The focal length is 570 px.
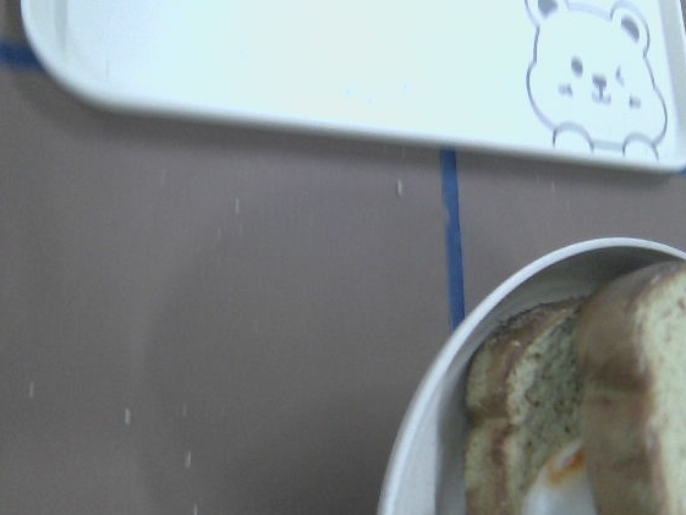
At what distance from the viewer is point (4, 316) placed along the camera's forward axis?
19.9 centimetres

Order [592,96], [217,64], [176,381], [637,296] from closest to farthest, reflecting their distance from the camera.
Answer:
1. [637,296]
2. [176,381]
3. [217,64]
4. [592,96]

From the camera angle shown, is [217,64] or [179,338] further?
[217,64]

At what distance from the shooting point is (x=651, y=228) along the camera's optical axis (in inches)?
13.68

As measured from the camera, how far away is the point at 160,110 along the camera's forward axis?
232 mm

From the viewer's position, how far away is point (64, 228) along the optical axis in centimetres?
21.1

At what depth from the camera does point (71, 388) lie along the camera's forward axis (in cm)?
20.5

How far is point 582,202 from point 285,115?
17.9 centimetres

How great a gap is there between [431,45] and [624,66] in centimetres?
14.0

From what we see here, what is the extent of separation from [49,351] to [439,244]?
177 millimetres

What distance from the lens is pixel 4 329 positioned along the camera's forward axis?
0.653 feet

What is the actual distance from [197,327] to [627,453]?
156 mm

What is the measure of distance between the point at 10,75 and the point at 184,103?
63mm

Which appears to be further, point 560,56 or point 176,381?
point 560,56

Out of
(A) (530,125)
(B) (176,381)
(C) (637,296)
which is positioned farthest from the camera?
(A) (530,125)

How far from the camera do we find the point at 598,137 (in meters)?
0.338

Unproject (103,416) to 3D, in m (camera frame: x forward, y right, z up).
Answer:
(0.208, -0.088, -0.059)

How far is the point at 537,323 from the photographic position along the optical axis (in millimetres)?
173

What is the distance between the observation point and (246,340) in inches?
9.23

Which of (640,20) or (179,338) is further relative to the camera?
(640,20)

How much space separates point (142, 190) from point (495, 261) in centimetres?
17.5

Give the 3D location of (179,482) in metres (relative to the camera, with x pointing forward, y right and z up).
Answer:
(0.215, -0.063, -0.086)

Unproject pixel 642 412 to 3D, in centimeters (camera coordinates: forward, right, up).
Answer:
(14.5, 7.7, -4.0)
